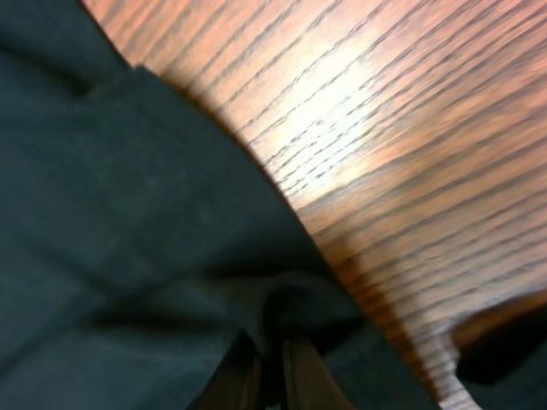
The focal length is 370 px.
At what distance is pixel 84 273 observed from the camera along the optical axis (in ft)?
0.62

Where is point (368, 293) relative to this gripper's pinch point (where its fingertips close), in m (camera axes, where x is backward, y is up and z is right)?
(-0.061, -0.003, 0.041)

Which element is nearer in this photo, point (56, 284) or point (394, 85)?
point (394, 85)

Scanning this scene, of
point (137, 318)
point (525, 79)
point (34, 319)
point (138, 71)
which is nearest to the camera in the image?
point (525, 79)

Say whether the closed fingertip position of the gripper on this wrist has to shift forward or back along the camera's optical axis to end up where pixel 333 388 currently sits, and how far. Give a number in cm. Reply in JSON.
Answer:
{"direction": "back", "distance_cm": 3.5}

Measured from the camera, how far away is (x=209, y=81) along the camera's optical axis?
0.517ft

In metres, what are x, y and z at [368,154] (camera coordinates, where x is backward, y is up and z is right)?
(-0.145, 0.020, 0.037)

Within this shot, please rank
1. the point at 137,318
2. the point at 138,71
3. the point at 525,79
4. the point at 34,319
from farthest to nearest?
the point at 34,319 > the point at 137,318 > the point at 138,71 > the point at 525,79

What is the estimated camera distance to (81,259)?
189 millimetres

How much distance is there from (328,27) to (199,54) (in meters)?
0.06

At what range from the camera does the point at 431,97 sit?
0.14 m

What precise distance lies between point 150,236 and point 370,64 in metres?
0.12

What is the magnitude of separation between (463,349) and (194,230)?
123 millimetres

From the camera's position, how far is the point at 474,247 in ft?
0.46

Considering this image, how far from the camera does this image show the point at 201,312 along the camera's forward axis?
0.17m

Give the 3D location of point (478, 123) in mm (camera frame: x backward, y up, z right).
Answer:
(-133, 30, 74)

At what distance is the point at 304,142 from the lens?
0.15 meters

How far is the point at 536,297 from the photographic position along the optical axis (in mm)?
138

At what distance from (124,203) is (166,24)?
0.08 m

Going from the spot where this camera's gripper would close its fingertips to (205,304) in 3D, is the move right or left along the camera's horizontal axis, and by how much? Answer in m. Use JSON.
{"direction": "left", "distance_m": 0.030}

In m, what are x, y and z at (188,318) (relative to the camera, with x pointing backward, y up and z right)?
(-0.174, -0.054, -0.040)

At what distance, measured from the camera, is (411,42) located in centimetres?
13.4

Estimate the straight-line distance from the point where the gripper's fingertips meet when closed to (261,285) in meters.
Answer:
0.06

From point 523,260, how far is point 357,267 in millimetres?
61

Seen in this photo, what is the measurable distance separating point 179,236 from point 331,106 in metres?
0.09

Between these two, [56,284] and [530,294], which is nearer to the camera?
[530,294]

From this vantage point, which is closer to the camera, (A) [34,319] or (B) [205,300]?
(B) [205,300]
